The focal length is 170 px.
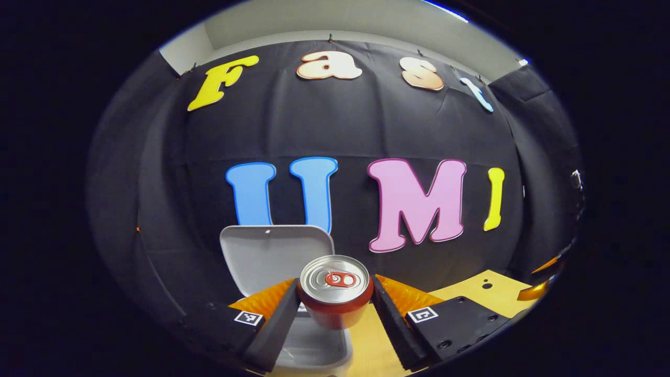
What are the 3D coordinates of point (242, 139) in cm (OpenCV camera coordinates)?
(-28.7, -18.8, 43.7)

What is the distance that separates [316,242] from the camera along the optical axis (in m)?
0.24

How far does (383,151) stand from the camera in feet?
1.50

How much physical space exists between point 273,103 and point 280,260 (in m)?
0.51

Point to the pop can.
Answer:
(335,290)

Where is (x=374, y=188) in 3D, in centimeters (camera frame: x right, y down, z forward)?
(11.0, -1.4, 45.9)

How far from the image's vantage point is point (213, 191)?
1.428ft

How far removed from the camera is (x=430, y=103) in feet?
1.52

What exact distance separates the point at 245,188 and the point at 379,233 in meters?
0.42

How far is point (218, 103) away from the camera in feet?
1.41

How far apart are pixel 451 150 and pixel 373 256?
0.48m

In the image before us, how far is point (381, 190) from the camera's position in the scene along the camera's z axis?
453mm

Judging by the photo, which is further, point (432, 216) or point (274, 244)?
point (432, 216)

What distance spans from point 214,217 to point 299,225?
39.8 centimetres

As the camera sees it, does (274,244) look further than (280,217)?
No

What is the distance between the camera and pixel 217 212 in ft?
1.44

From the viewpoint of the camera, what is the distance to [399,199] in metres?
0.45
